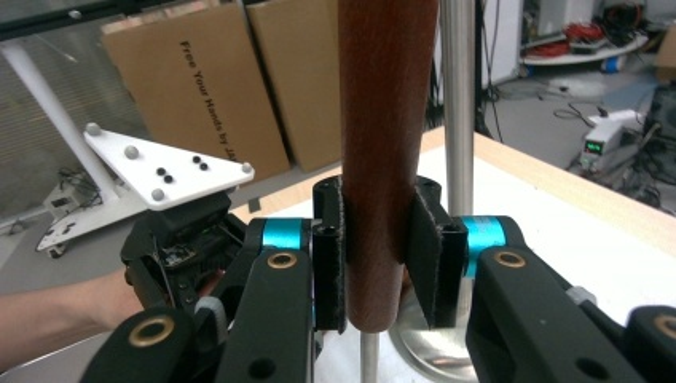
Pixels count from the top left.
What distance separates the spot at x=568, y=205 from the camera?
0.43 m.

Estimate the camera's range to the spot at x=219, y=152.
1.88 m.

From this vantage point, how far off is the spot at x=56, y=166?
2.29 m.

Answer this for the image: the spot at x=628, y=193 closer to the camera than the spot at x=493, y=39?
Yes.

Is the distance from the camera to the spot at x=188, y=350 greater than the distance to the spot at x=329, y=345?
No.

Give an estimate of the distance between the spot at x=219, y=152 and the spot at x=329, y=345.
1.71 m.

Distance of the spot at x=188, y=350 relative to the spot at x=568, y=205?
0.49 m.

